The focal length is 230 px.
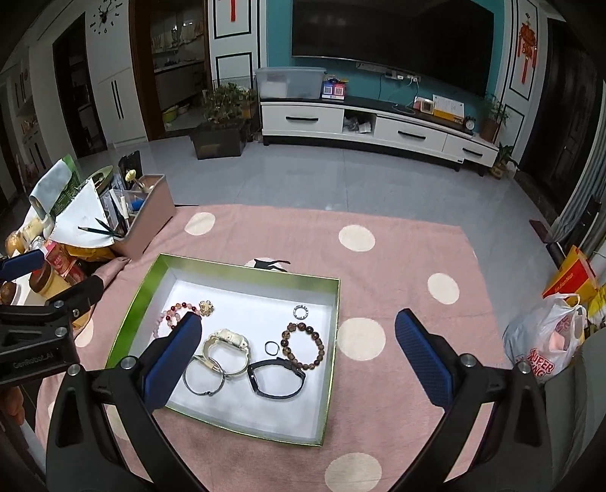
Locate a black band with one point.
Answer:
(276, 378)

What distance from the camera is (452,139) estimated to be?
140.4 cm

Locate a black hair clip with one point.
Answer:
(272, 264)

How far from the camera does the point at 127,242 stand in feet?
1.175

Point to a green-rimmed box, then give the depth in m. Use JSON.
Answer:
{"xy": [242, 270], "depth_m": 0.306}

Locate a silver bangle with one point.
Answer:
(202, 380)

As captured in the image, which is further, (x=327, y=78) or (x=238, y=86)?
(x=238, y=86)

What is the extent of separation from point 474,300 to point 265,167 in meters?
1.430

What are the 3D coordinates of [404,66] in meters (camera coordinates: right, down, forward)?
(0.809, -1.387, 1.258)

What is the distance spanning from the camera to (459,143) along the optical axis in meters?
1.413

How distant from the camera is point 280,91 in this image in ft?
4.547

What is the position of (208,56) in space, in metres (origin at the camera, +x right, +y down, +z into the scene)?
(-0.763, -1.591, 1.360)

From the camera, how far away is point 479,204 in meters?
1.328

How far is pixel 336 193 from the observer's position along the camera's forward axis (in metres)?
1.301

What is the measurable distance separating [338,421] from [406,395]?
0.100m

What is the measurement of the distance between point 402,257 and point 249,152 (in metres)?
1.545

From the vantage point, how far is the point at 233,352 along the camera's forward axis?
0.952 feet

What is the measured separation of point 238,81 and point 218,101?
0.909 feet

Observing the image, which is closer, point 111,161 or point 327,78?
point 327,78

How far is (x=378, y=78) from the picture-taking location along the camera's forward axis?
143.7 cm

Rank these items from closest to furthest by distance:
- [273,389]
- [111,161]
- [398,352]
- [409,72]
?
[273,389], [398,352], [409,72], [111,161]

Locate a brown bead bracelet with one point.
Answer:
(303, 346)

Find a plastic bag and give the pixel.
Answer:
(545,340)
